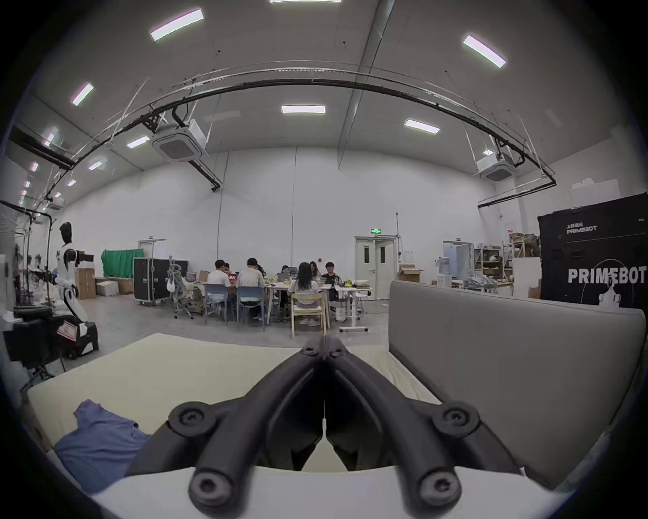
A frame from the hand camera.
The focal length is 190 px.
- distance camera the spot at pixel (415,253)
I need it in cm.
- around 642.0 centimeters
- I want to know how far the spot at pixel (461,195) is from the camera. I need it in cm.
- around 682.4 centimeters
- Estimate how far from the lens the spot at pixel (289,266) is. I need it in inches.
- around 235.1 inches
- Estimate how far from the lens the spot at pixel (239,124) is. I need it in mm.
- around 4605 millimeters
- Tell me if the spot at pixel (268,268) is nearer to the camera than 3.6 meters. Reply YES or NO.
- NO
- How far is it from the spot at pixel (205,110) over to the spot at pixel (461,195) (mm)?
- around 10036 millimeters
